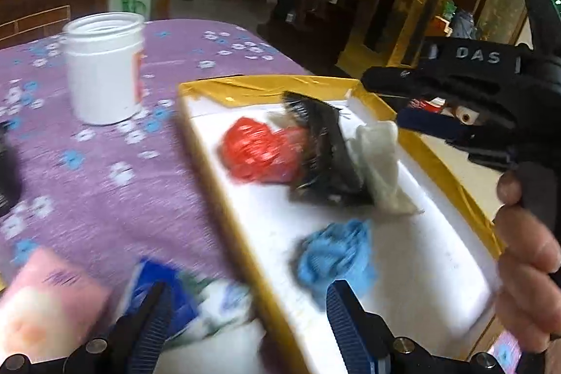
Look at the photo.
- Do you know how wide the red plastic bag at (258, 153) is?
- roughly 66 millimetres
- What's the camera depth reading for the red plastic bag at (258, 153)?
- roughly 235 millimetres
- Give the depth of the white plastic jar at (103, 45) relative to the camera.
- roughly 220 millimetres
